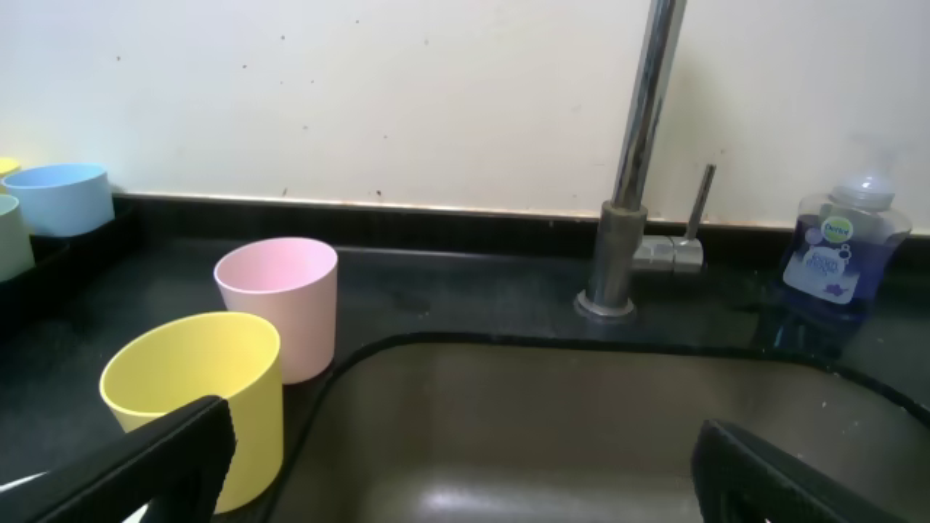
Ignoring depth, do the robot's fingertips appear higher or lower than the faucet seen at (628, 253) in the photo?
Lower
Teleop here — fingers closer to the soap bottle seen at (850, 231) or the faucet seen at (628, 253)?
The faucet
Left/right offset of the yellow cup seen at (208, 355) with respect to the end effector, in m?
Left by 0.147 m
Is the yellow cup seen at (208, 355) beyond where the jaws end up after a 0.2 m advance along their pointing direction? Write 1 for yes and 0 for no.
0
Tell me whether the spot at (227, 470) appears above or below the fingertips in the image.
Below
